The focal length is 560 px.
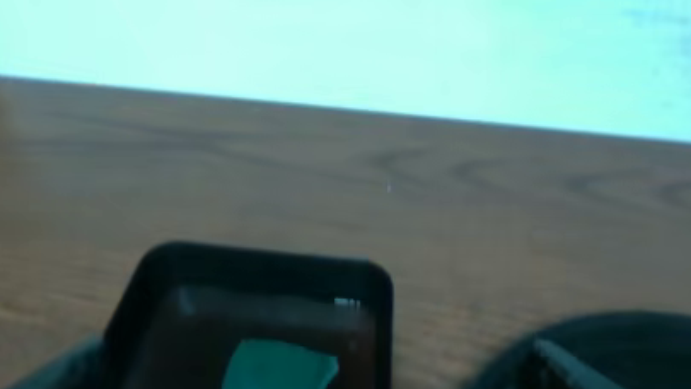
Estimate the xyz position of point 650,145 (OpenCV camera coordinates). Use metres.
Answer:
(0.338, -0.055, 0.629)

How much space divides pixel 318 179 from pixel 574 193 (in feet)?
0.834

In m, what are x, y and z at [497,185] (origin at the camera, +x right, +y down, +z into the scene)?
(0.152, -0.010, 0.567)

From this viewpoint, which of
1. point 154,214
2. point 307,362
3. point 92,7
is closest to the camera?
point 307,362

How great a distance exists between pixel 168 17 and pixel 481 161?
383mm

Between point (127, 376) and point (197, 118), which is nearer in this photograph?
point (127, 376)

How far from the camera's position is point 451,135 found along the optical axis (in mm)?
631

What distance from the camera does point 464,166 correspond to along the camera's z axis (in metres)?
0.587

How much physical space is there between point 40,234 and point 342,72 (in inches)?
13.96

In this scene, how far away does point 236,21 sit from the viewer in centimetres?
60.2

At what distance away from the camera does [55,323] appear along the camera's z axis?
41.9 centimetres

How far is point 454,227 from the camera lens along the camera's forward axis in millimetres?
516

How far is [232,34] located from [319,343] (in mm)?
369

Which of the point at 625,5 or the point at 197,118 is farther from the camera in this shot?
the point at 197,118

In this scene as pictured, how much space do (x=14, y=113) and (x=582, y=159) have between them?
0.655m

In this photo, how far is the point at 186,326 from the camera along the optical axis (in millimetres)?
420

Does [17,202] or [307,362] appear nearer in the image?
[307,362]

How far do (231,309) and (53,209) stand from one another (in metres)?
0.222

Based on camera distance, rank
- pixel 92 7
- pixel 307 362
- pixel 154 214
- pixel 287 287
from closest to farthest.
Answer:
pixel 307 362 < pixel 287 287 < pixel 154 214 < pixel 92 7

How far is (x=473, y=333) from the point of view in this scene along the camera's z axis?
1.411 ft

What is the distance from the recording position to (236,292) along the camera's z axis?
44.7 centimetres

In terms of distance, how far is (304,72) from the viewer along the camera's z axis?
2.087 feet

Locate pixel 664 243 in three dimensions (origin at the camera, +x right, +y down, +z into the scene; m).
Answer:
(0.285, 0.043, 0.511)
